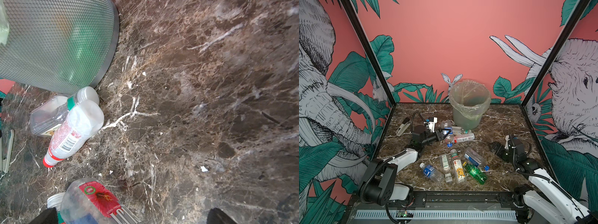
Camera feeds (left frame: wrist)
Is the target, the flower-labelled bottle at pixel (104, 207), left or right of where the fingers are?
left
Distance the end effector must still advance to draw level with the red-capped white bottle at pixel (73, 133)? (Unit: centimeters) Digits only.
15.7
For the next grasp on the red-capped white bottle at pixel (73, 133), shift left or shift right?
left
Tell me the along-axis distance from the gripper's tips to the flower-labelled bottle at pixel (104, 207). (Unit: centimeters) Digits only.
7.1
